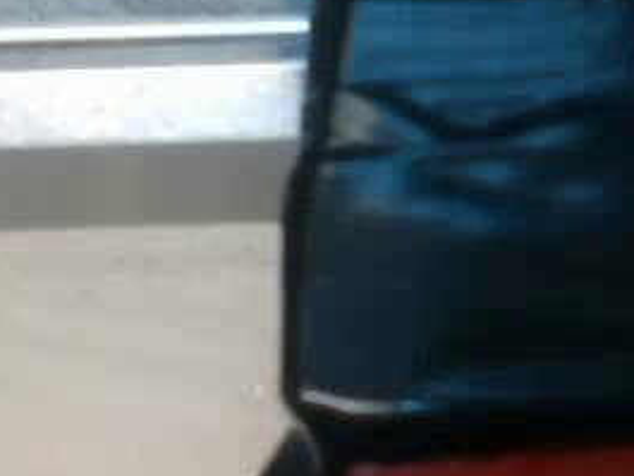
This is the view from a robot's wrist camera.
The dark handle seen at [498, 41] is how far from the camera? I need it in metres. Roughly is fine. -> It's 0.09 m away.
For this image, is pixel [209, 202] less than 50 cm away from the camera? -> Yes
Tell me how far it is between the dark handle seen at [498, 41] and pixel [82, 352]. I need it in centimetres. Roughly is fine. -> Best guess: 18 cm.
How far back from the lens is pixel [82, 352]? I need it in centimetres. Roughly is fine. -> 26 cm, roughly.
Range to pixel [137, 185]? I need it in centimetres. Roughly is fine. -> Roughly 22 cm.
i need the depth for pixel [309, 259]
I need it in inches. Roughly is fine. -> 4 in or so.
